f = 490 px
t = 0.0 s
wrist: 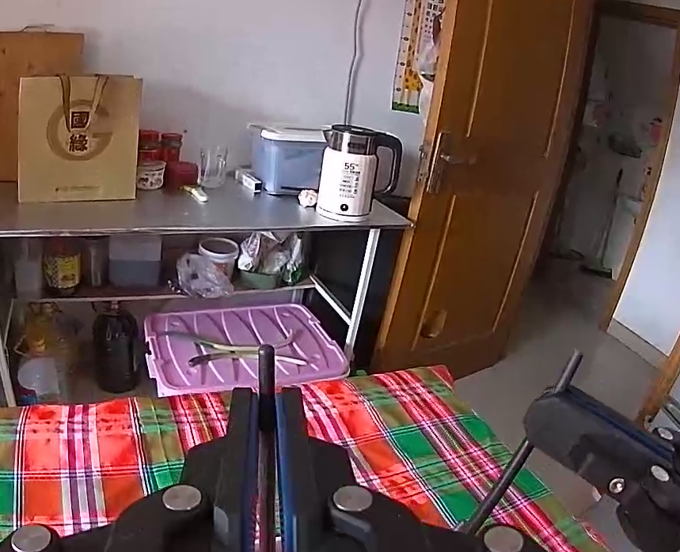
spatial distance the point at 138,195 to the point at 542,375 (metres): 1.91
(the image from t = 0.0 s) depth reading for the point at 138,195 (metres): 1.20
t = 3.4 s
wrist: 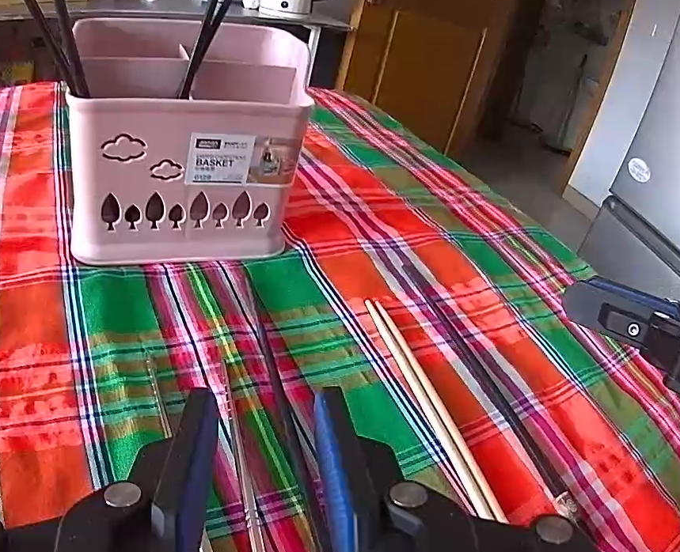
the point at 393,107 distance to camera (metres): 1.63
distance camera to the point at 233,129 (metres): 0.26
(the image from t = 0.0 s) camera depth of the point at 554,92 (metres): 1.56
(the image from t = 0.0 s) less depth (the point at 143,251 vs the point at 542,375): point at 143,251
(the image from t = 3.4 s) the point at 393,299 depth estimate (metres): 0.33
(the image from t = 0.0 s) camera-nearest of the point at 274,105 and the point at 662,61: point at 274,105
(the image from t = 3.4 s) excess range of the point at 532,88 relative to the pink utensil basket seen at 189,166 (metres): 3.13
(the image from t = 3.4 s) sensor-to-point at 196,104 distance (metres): 0.24
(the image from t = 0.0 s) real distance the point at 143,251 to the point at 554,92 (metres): 1.51
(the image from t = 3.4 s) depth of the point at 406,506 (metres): 0.08
